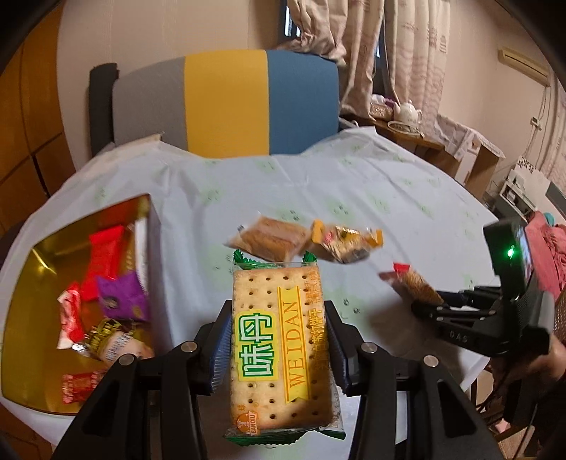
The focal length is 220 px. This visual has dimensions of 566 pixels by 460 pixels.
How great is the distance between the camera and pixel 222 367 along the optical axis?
3.07 inches

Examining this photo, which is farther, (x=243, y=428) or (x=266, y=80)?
(x=266, y=80)

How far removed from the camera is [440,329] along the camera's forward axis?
142 millimetres

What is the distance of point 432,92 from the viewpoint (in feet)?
3.308

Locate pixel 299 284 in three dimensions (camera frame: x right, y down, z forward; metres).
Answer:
(0.011, 0.019, 0.110)

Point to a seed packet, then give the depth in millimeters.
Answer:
[345,241], 261 millimeters

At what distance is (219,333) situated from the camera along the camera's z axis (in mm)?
84

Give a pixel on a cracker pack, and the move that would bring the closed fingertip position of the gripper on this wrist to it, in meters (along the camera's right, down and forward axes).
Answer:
(282, 348), offset (0.002, 0.010, -0.041)

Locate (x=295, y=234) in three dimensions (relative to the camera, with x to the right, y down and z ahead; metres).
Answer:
(0.022, -0.016, 0.264)

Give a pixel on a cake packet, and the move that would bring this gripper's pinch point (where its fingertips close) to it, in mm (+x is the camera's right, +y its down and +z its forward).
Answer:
[270, 238], offset (-9, -45, 124)

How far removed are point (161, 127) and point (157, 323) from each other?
3.137ft

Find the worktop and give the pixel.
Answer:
[390,198]

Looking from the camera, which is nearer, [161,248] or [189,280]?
[189,280]

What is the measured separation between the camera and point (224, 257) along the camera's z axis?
10.19 inches

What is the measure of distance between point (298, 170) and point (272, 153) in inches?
23.86

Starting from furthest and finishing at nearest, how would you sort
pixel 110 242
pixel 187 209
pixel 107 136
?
pixel 107 136
pixel 187 209
pixel 110 242

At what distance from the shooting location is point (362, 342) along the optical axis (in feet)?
0.255

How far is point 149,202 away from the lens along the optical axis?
24.7cm

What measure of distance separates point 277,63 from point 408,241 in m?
0.963

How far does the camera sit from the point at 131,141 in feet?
2.450

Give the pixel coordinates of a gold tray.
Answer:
(25, 283)

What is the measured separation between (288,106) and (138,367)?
1065 millimetres
